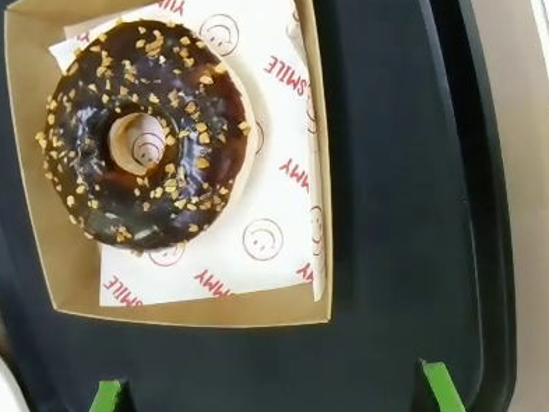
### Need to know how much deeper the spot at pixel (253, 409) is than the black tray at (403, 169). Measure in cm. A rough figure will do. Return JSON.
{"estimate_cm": 4}

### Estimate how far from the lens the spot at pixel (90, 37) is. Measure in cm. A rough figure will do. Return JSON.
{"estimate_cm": 21}

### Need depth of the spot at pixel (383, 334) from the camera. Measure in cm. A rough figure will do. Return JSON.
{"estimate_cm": 22}

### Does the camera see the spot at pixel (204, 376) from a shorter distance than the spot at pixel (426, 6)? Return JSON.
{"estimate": false}

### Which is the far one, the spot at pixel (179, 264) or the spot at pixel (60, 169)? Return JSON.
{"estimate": "spot at pixel (179, 264)"}

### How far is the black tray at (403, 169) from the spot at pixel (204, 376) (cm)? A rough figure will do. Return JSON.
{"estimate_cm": 14}

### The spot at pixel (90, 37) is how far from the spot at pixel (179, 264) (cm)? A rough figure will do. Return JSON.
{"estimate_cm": 11}

